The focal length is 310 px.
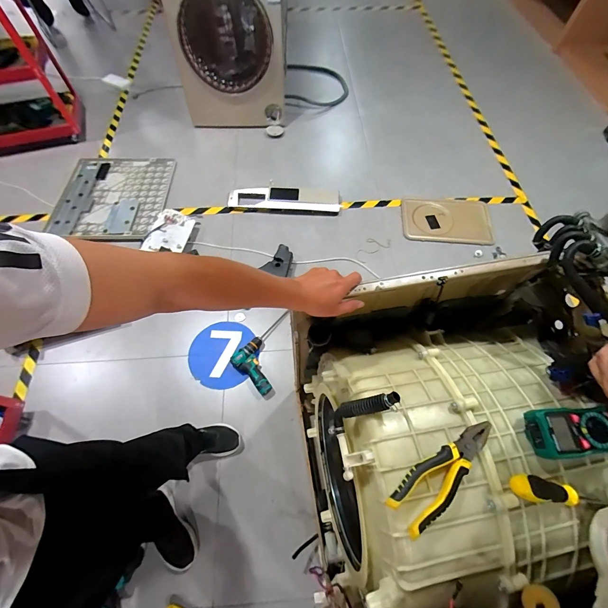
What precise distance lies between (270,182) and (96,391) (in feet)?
4.171

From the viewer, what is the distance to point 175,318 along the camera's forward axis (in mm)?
1347

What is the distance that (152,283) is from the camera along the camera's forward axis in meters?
0.277

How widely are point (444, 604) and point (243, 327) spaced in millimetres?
1067

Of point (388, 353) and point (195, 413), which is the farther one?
point (195, 413)

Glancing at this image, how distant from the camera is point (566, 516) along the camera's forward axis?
457 millimetres

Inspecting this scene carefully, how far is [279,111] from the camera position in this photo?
187.1 cm

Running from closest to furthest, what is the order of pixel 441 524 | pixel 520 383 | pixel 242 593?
pixel 441 524 → pixel 520 383 → pixel 242 593

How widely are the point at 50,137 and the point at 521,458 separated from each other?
2.518m

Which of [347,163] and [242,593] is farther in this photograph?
[347,163]

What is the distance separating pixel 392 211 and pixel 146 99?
67.20 inches

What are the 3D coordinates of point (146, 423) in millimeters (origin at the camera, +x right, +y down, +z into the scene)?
(-603, 459, 1197)

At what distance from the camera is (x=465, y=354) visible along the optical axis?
602 mm

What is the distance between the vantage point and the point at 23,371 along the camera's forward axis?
1.245 metres

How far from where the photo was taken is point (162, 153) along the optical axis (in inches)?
73.48

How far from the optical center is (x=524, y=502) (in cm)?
45.1

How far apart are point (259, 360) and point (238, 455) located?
356mm

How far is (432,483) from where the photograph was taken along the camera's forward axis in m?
0.444

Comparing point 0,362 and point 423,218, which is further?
point 423,218

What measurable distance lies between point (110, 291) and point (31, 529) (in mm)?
403

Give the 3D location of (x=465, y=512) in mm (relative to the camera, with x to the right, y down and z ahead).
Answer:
(225, 292, 437)

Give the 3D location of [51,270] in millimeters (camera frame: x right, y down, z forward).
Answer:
(-167, -22, 207)

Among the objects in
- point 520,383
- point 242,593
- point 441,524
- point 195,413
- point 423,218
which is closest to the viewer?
point 441,524
